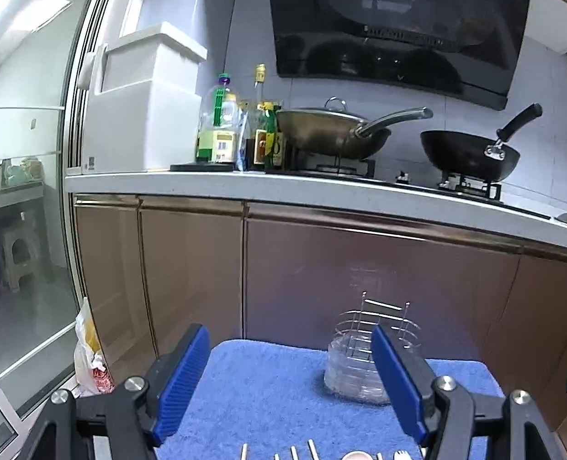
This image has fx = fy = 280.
How far apart are the white counter at (341, 192) and the plastic bag at (89, 356) in real space, point to point, in cm? Just the number.
93.2
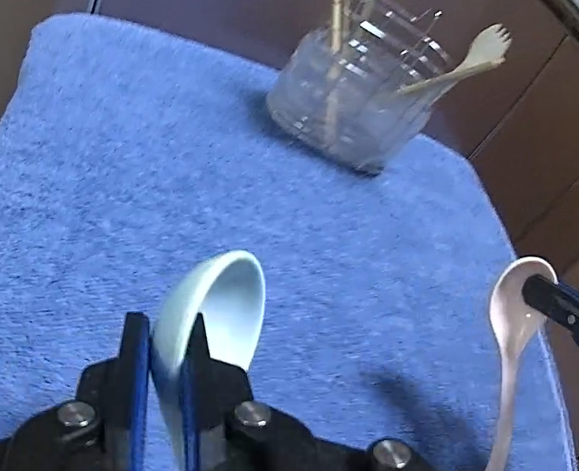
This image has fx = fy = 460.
How far apart are the white spoon at (513, 359) and the pale blue spoon at (221, 300) in real space, point to point, in cm? Just the number.
21.7
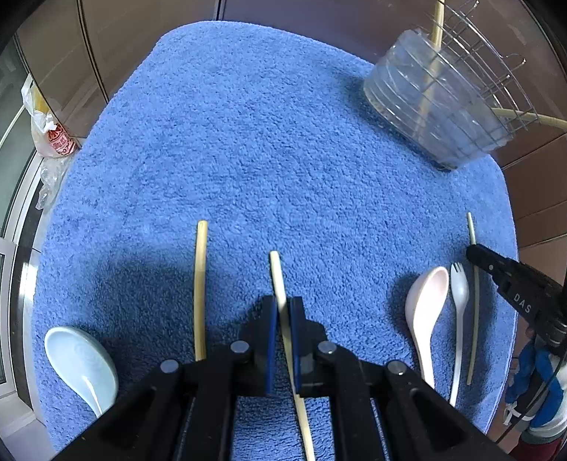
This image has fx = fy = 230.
How far apart are pixel (420, 121) and the fuzzy blue mat at (249, 141) in real space, point to point, in cm? Just the number.
14.9
